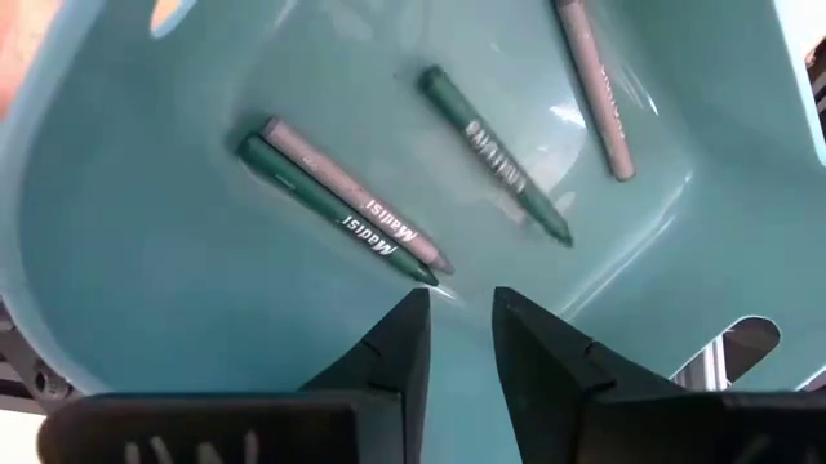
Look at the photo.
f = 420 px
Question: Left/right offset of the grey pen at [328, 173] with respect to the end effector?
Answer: 0.039m to the left

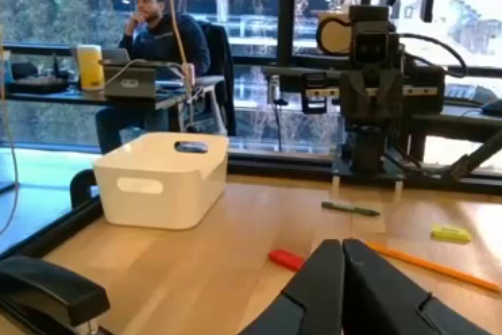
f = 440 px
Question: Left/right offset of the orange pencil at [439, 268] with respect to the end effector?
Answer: 0.141m to the right

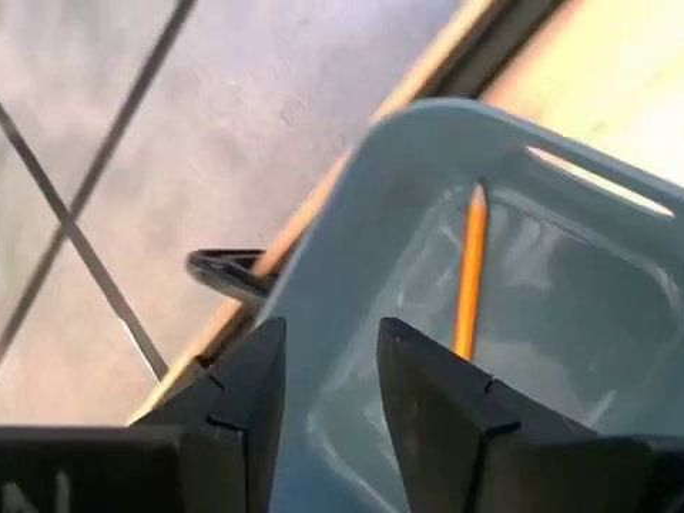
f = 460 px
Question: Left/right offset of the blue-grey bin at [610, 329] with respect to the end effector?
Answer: 0.122m to the right

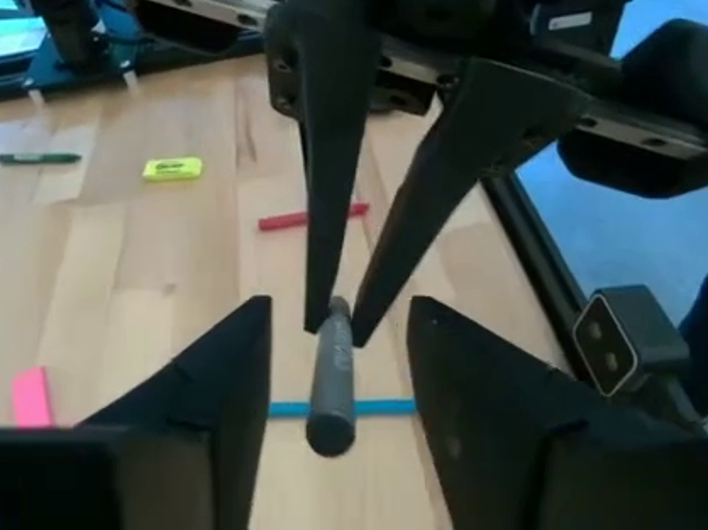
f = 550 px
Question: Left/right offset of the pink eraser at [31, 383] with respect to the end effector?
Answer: 0.181m to the left

